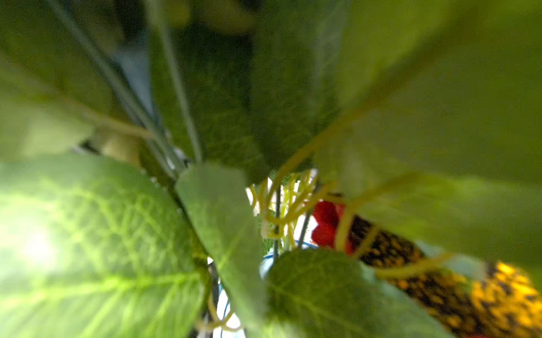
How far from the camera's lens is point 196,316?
51 millimetres

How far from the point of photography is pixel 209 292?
0.063 meters

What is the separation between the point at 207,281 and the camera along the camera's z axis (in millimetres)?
60

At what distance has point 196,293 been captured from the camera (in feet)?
0.170

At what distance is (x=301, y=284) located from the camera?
5.5cm

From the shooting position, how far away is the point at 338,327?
4.7cm

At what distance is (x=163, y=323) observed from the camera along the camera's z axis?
45 millimetres
